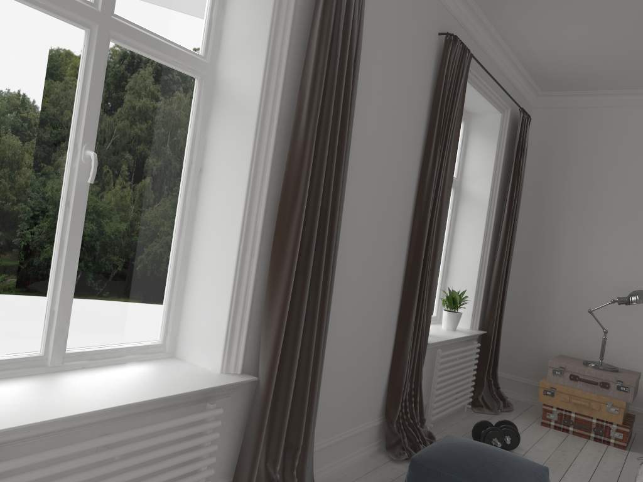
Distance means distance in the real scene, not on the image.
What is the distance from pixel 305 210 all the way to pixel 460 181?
3.01 metres

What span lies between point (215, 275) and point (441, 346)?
2421 millimetres

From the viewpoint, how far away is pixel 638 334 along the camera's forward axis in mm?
4943

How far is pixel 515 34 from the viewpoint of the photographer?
4.21 meters

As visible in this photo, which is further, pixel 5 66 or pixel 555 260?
pixel 555 260

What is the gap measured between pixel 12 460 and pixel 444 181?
298 cm

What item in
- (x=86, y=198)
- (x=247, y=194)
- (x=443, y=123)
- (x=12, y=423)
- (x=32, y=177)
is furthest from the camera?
(x=443, y=123)

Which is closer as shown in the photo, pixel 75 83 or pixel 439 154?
pixel 75 83

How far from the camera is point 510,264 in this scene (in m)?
5.19

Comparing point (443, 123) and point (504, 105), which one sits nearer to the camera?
point (443, 123)

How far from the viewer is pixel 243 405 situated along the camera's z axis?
242cm

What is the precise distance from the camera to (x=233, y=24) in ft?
7.96

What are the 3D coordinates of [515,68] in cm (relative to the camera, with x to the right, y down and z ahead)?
(169, -150, 483)

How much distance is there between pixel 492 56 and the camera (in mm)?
4395

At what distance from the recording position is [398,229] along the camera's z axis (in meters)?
3.45

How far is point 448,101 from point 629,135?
2.49 m

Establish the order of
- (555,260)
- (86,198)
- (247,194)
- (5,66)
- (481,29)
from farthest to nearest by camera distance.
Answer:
(555,260)
(481,29)
(247,194)
(86,198)
(5,66)

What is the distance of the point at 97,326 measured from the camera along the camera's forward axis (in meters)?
2.18

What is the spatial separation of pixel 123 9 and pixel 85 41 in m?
0.22

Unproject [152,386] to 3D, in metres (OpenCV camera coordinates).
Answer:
(-0.61, 0.52, 2.01)

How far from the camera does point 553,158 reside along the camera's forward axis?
545cm

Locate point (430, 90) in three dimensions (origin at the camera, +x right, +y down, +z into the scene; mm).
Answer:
(700, -970, 3575)

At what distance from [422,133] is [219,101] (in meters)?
1.57
